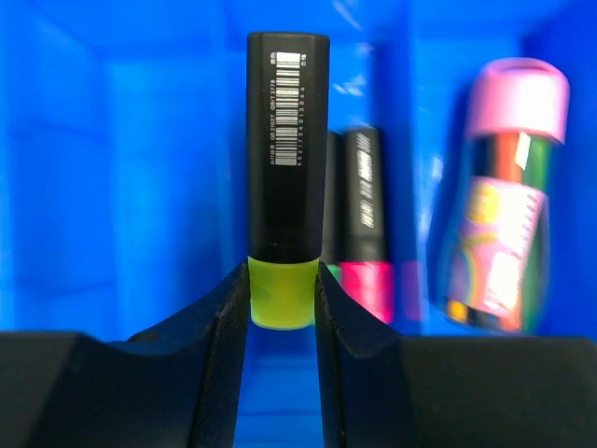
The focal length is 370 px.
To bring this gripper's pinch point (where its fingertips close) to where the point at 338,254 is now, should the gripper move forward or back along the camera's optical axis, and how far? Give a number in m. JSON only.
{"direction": "forward", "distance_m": 0.044}

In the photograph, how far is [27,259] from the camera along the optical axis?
150 mm

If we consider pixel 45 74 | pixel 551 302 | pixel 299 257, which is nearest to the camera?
pixel 299 257

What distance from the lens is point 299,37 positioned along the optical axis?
10.4 centimetres

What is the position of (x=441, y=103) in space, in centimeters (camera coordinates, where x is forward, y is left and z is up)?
(20.5, -8.1, 7.1)

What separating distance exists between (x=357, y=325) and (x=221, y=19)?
0.15 m

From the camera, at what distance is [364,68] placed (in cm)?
20.6

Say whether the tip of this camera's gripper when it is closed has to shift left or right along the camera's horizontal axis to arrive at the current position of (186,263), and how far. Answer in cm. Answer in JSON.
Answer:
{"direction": "left", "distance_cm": 6.0}

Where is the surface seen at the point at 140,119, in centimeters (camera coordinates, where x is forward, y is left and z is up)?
(21.5, 9.4, 6.5)

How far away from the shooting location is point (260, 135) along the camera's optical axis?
0.11 meters

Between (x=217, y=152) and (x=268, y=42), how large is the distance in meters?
0.12

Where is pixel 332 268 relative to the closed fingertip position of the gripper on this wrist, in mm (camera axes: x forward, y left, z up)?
(43, -24, -4)

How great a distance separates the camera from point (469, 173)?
0.597 ft

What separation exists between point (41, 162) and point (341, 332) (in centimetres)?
15.5

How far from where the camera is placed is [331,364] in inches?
2.84

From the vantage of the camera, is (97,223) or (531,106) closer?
(531,106)

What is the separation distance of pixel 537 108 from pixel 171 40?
186 millimetres

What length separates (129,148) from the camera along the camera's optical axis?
0.22 metres

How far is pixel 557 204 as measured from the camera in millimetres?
186

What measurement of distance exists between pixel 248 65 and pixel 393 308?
5.62 inches

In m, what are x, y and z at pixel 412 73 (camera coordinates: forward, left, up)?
(0.155, -0.049, 0.067)

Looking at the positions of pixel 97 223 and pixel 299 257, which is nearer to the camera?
pixel 299 257

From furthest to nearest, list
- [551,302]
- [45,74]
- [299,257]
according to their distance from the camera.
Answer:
[551,302], [45,74], [299,257]

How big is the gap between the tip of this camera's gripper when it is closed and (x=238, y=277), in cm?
2.8

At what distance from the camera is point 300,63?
0.348ft

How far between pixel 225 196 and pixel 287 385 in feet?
0.39

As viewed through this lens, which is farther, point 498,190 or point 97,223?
point 97,223
